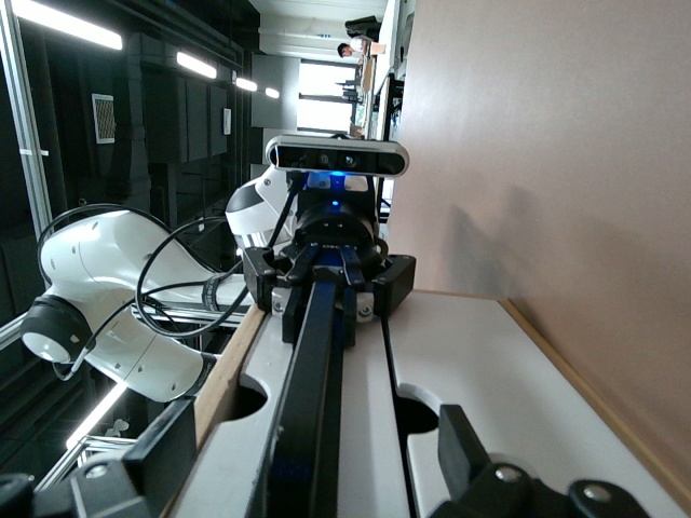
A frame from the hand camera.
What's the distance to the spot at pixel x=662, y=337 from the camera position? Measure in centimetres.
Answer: 18.6 cm
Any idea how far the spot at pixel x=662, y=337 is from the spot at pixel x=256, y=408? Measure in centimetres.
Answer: 19.4 cm
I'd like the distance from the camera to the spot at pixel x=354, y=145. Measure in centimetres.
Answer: 30.8 cm
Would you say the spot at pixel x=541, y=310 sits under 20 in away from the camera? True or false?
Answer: True
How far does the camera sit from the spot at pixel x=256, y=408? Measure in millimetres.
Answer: 212 mm
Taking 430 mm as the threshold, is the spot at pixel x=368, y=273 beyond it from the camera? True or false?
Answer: False
